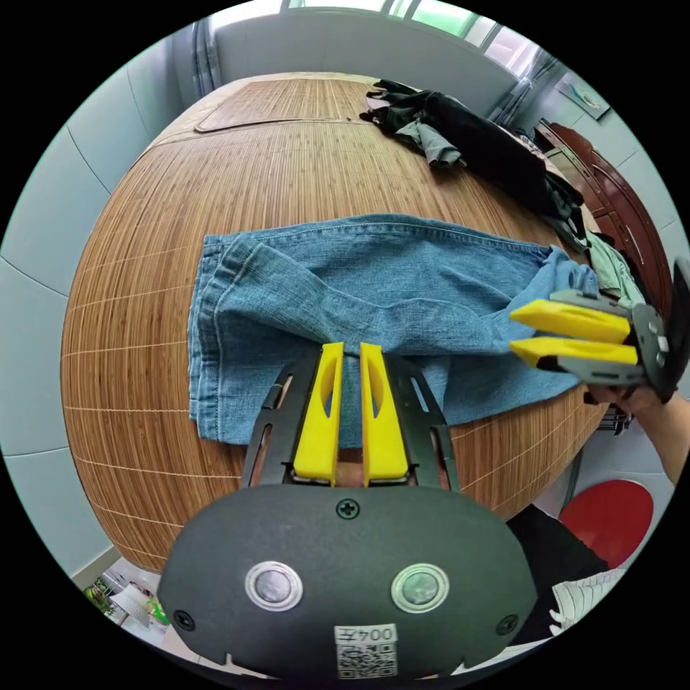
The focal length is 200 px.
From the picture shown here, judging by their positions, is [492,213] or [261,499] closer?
[261,499]

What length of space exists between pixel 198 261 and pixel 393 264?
0.269 meters

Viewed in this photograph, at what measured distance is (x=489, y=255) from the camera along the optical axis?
11.17 inches

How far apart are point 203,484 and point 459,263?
1.544 feet

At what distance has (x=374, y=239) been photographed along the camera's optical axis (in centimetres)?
24.5

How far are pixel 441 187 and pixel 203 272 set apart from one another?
46.5 cm

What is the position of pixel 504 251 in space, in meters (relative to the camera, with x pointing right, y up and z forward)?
(0.303, 0.193, 0.289)

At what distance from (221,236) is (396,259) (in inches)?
9.40

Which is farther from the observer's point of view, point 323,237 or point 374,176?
point 374,176

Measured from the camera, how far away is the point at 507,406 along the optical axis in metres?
0.247

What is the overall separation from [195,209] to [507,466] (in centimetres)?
67.4

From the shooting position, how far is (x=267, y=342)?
0.212 m

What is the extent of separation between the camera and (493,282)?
274mm

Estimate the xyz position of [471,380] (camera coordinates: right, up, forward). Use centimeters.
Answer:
(17.8, -4.1, 25.5)

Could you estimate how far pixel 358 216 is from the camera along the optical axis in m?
0.244

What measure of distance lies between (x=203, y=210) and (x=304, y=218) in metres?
0.175

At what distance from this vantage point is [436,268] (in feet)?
0.849

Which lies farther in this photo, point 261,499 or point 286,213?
point 286,213

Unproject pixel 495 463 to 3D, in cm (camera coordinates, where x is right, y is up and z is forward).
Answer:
(23.8, -17.8, 24.2)

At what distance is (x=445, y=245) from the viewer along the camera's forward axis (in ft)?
0.888

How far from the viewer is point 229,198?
23.8 centimetres

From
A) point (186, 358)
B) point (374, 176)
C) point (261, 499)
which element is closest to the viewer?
point (261, 499)

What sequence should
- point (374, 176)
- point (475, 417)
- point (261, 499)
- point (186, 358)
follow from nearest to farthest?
point (261, 499) < point (186, 358) < point (475, 417) < point (374, 176)
